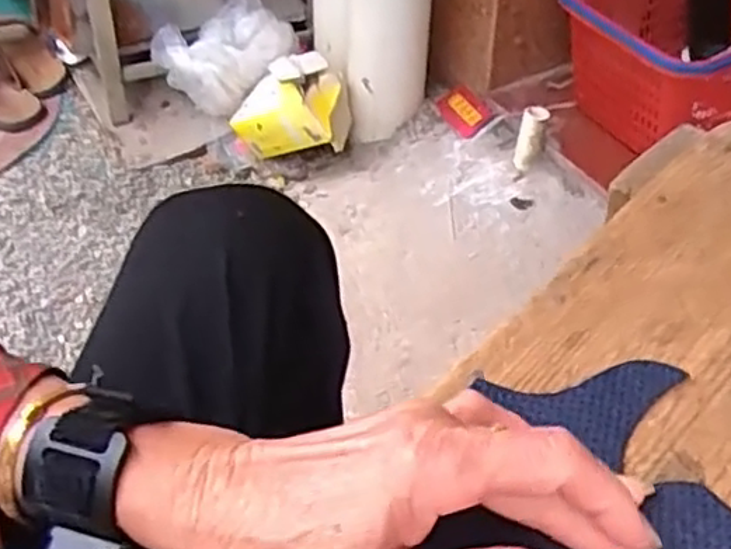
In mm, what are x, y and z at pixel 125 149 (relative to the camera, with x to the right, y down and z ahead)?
(-334, -174, 1203)

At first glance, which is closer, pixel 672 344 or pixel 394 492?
pixel 394 492

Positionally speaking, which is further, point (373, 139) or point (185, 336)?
point (373, 139)

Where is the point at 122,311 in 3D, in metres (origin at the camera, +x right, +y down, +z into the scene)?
(-0.123, 0.018, 0.440)

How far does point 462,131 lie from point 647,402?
0.81 meters

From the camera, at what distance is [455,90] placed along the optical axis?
1.16m

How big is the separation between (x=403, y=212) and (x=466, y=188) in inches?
3.31

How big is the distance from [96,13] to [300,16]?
30.6 cm

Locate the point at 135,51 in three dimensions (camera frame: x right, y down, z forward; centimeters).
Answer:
(-31.8, -30.9, 119.2)

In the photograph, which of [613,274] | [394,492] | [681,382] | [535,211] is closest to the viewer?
[394,492]

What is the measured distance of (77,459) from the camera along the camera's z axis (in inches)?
11.44

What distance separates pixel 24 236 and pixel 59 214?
52mm

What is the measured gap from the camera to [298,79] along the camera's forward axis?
1.08m

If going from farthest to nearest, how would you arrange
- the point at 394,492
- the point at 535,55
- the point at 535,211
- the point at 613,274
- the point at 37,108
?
the point at 37,108 > the point at 535,55 > the point at 535,211 > the point at 613,274 > the point at 394,492

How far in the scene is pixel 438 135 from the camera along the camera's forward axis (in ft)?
3.74

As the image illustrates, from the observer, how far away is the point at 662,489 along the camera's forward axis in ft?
1.08

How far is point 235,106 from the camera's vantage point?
3.826 ft

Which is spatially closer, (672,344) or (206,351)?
(672,344)

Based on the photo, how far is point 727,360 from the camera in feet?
1.19

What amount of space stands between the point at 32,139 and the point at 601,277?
1023mm

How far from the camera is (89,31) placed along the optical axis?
1.16 metres

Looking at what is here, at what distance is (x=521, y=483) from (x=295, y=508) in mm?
71

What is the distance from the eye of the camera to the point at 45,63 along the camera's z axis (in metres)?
1.33
